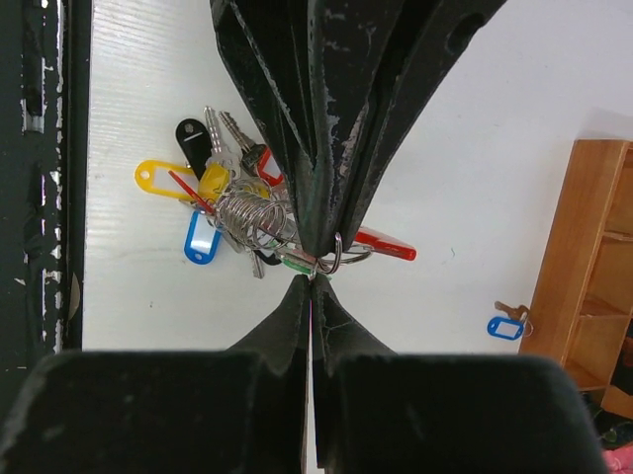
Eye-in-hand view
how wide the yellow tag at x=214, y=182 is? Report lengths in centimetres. Around 1.8 cm, I'd say.
